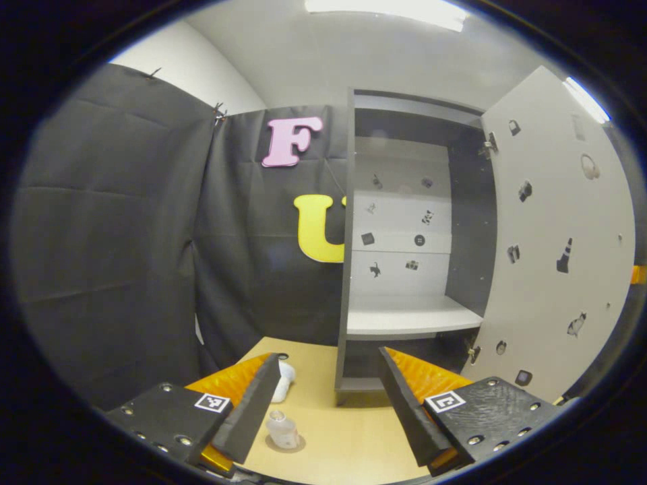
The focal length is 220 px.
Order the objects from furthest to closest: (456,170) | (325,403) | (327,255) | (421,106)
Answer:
(327,255) → (456,170) → (325,403) → (421,106)

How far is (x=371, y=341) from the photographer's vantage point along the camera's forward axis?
707 mm

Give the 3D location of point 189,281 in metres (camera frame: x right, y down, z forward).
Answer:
(-0.637, 0.209, 0.867)

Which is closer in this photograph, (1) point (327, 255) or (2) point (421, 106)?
(2) point (421, 106)

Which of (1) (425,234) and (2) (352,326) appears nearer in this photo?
(2) (352,326)

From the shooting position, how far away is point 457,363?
46.8 centimetres

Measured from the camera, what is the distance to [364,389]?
43.2 cm

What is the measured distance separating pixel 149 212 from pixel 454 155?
1.211m

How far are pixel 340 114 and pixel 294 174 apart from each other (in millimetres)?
452

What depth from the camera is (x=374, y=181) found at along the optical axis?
69.9 centimetres

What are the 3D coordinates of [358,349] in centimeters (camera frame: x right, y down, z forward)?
(11.9, 41.8, 64.6)

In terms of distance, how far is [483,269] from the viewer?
45.7 cm

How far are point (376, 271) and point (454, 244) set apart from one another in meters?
0.298

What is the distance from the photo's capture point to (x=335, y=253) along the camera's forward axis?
0.874m

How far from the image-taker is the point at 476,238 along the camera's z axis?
50.6cm

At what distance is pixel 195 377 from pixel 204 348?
0.210 metres

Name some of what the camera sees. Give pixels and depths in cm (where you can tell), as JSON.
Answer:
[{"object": "small clear bottle", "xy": [284, 429]}, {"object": "wooden table", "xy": [356, 438]}, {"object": "cabinet", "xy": [405, 242], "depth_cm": 69.7}]

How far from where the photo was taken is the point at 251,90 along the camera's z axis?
1.587 m
